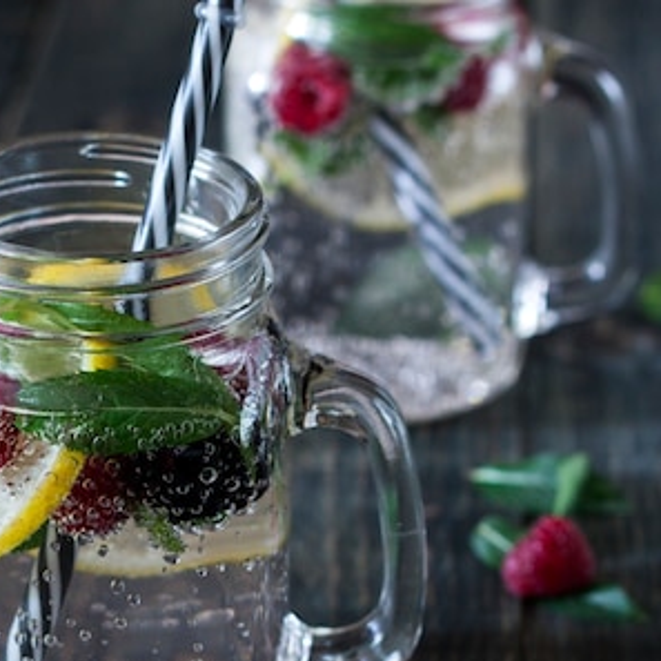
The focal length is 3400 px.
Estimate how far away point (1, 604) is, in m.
0.638
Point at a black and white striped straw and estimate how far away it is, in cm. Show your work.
Pixel: (437, 237)
Endpoints: (377, 112), (492, 350)
Size in pixels = sqrt((492 - 377)**2 + (350 - 112)**2) = 264 px
True size ~ 6.3 cm
Depth = focal length * true size / size in pixels = 3400 * 6.3 / 264 = 81.1 cm
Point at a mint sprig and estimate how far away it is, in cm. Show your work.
Pixel: (121, 386)
Endpoints: (3, 314), (237, 419)
Size in pixels = sqrt((237 - 3)**2 + (419 - 314)**2) = 256 px
True size ~ 4.6 cm
Depth = focal length * true size / size in pixels = 3400 * 4.6 / 256 = 61.1 cm
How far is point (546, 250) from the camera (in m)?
0.895
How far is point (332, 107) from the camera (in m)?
0.778
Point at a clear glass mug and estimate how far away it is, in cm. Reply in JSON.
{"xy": [119, 490], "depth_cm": 61.7}
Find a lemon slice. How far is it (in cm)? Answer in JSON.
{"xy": [5, 495], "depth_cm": 61.9}
